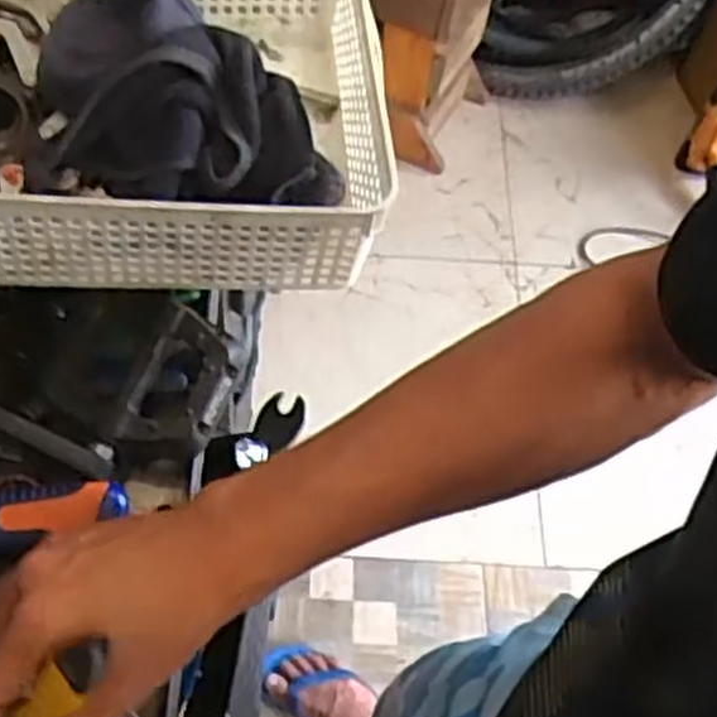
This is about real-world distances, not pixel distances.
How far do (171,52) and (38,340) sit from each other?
0.711 ft

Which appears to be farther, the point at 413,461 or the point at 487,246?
the point at 487,246

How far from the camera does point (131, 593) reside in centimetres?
40.2

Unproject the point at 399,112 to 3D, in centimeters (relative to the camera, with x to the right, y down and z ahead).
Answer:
(7.3, -45.7, 183.5)

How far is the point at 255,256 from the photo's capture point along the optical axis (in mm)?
528

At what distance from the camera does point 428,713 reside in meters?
0.671

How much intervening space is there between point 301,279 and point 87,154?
0.450ft

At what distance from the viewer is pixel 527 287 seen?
5.927 ft

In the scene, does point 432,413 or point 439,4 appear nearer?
point 432,413

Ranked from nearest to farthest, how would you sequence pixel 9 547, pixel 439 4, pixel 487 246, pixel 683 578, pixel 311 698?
pixel 683 578
pixel 9 547
pixel 311 698
pixel 439 4
pixel 487 246

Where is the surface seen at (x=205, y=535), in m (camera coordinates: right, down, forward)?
(-0.068, 0.079, 0.419)

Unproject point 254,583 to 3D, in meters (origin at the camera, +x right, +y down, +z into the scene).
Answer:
(-0.046, 0.099, 0.415)

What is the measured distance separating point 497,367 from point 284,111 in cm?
22.2

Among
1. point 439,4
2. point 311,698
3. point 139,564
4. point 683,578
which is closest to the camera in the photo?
point 683,578

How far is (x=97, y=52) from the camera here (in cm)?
53.3

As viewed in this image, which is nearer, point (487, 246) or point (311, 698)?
point (311, 698)

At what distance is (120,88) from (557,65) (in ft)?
5.294

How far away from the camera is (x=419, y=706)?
0.696m

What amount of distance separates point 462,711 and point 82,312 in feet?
1.167

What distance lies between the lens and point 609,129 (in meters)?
1.969

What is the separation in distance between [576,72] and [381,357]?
71.7 centimetres

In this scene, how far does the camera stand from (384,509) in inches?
16.81

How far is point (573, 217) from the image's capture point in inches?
73.72
